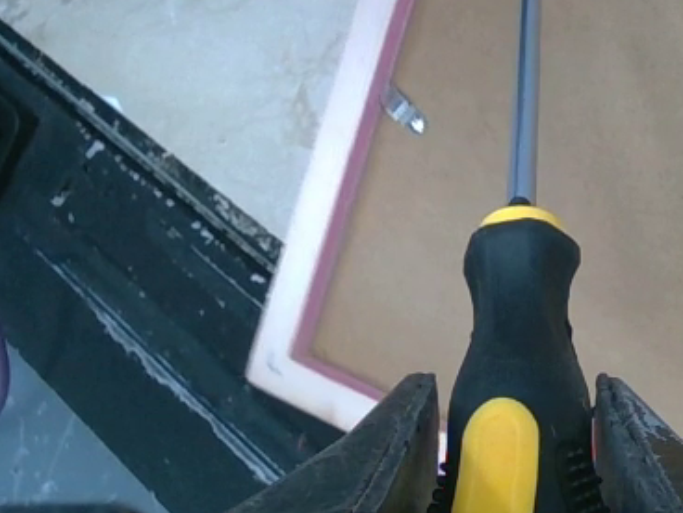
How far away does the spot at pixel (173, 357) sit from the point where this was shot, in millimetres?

Approx. 374 millimetres.

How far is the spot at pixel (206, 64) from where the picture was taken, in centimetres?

Approx. 36.1 centimetres.

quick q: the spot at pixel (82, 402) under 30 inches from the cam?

Yep.

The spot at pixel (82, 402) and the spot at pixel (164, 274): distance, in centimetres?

Approx. 7.4 centimetres.

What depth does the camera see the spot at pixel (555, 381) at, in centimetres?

Approx. 11.7 centimetres.

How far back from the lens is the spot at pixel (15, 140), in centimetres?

Approx. 42.4 centimetres.

